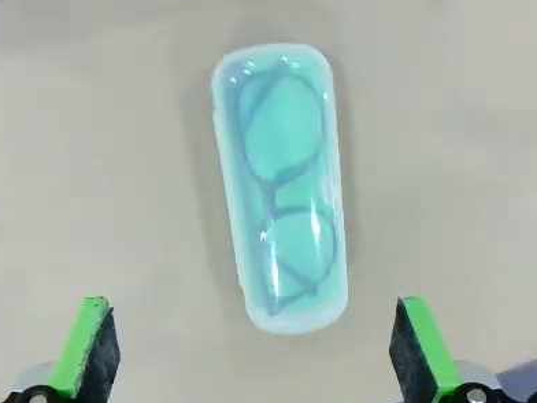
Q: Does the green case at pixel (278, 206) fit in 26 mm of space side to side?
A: No.
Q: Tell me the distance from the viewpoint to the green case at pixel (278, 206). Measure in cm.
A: Around 26.2 cm.
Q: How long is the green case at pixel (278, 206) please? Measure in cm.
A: That's around 16.4 cm.
